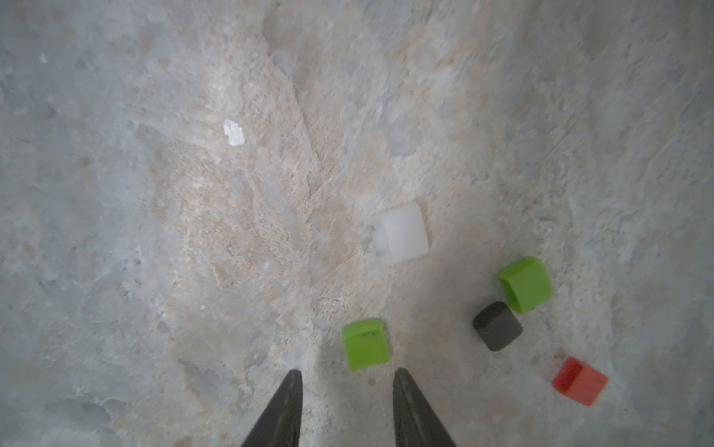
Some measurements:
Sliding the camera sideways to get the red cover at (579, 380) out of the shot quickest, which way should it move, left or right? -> left
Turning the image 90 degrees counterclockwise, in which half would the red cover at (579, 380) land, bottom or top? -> top
